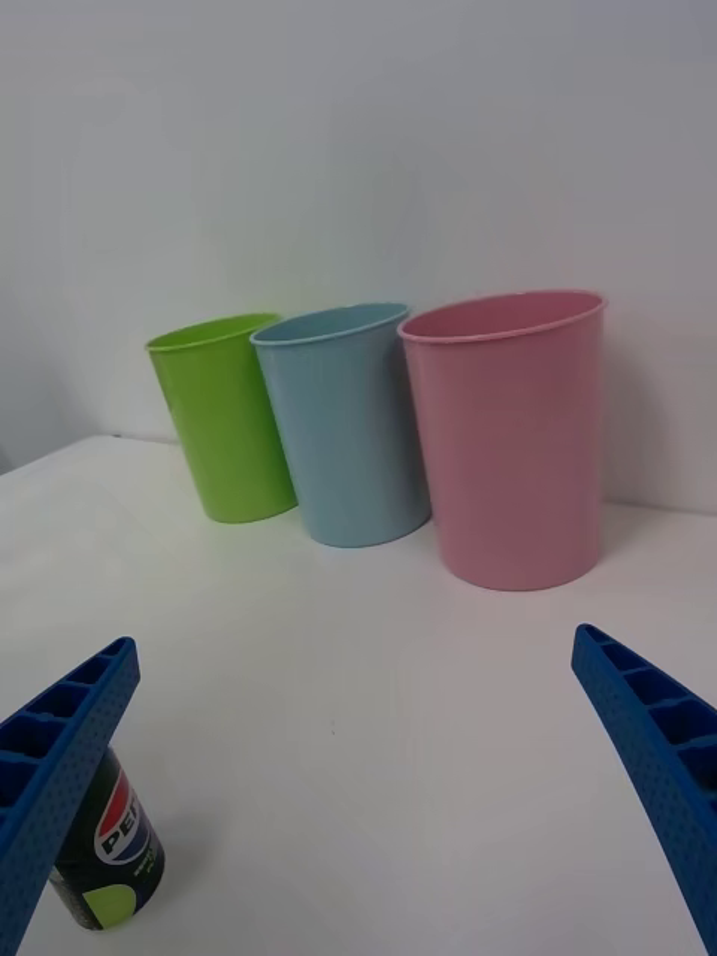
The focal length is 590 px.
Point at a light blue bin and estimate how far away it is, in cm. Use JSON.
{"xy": [342, 399], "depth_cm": 54.5}
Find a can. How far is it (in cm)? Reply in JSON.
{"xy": [111, 858], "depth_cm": 29.7}
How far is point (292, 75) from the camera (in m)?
0.603
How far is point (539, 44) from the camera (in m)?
0.461
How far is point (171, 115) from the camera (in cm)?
71.8
